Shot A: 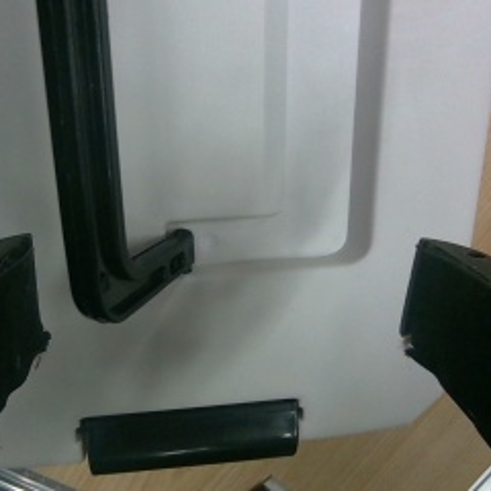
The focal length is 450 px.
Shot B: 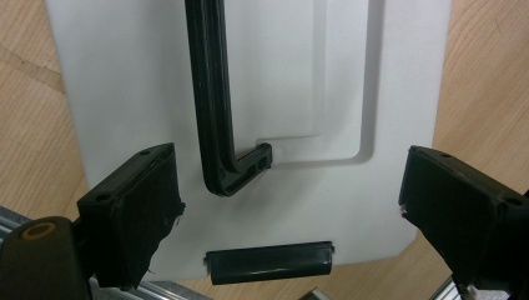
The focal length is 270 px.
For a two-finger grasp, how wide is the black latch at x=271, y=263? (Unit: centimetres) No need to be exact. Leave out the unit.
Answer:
2
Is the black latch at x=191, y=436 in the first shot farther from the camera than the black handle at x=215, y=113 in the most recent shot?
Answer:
yes
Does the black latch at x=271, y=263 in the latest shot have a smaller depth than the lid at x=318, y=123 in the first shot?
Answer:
no
